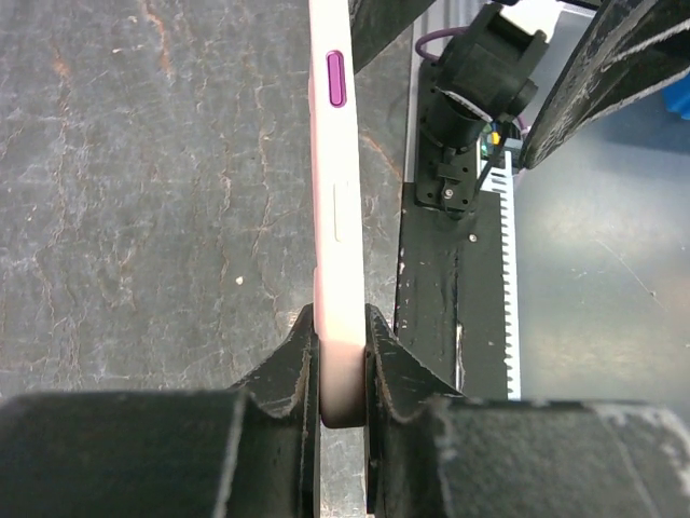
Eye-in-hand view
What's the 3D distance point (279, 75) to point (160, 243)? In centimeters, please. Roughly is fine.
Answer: 23
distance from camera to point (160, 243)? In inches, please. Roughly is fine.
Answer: 15
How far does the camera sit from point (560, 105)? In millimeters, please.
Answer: 133
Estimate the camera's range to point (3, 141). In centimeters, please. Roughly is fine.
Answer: 39
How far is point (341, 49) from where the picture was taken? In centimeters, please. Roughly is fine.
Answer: 12
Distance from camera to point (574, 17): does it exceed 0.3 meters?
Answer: yes
